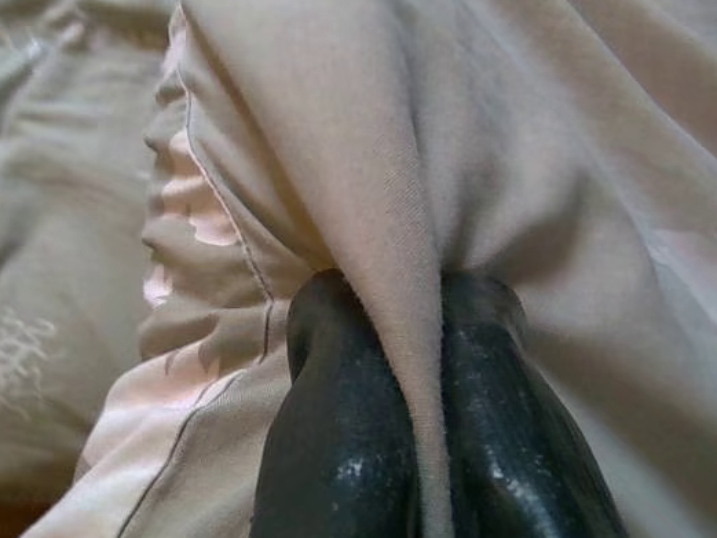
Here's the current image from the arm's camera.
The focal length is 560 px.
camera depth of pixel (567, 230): 4 inches
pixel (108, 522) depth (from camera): 4 inches
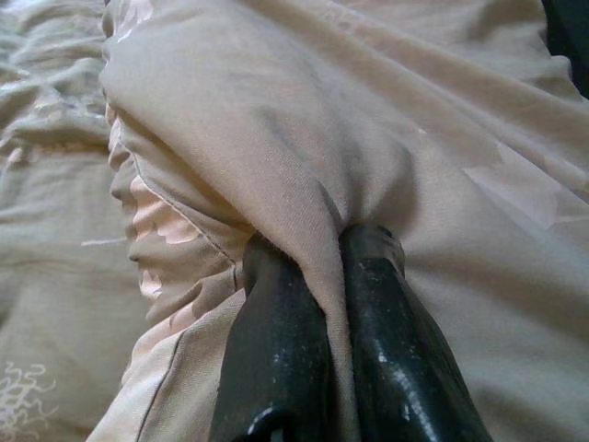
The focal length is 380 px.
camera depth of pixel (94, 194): 13 inches
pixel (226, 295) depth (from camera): 4 inches
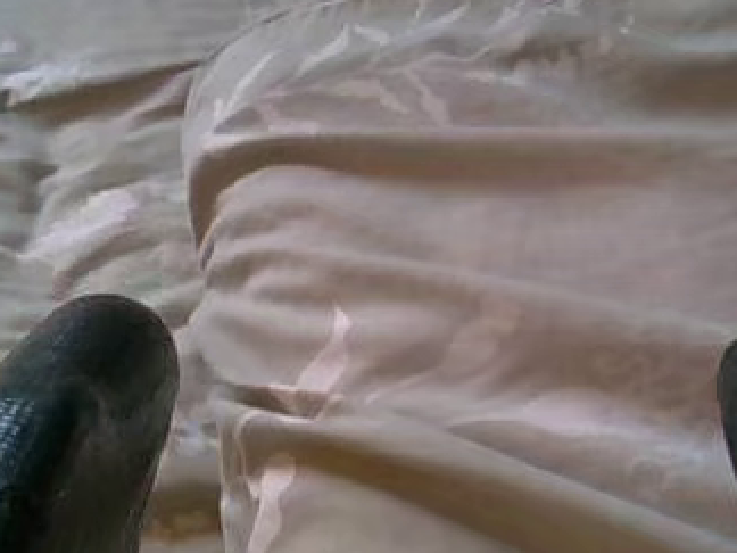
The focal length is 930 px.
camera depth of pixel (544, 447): 11 inches
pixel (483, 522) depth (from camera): 10 inches
